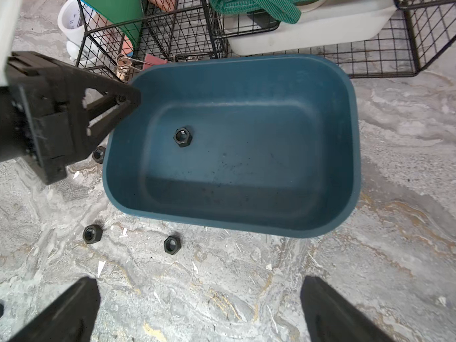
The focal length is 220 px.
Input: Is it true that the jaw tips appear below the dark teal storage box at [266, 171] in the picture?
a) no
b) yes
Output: b) yes
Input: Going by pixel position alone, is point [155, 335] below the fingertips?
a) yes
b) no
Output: a) yes
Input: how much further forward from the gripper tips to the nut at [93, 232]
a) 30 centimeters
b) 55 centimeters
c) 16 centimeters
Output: c) 16 centimeters
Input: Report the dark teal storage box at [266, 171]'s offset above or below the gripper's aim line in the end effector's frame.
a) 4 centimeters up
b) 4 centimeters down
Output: b) 4 centimeters down
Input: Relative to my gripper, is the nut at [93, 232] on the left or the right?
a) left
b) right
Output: a) left
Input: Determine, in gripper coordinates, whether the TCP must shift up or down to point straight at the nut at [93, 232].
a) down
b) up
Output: a) down
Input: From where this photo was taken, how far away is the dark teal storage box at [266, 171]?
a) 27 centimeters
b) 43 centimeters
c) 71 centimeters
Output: a) 27 centimeters
